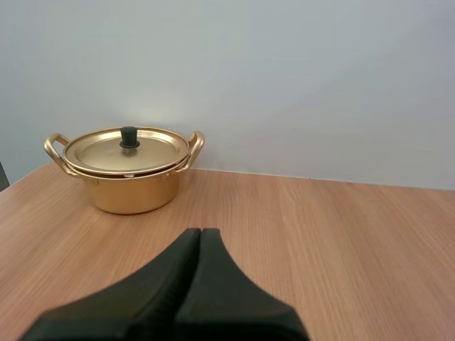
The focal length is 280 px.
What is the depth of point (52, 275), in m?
0.281
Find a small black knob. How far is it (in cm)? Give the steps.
Position in the image: (130, 141)
Edge pixels: (129, 126), (129, 148)
Apparent span = 148 - 126 = 22 px
Physical span ≈ 3.0 cm
Distance = focal length · physical span / apparent span = 280 · 3.0 / 22 = 38.2 cm
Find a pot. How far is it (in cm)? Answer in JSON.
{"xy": [130, 167], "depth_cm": 34.6}
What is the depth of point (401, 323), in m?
0.257
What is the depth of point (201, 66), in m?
0.431
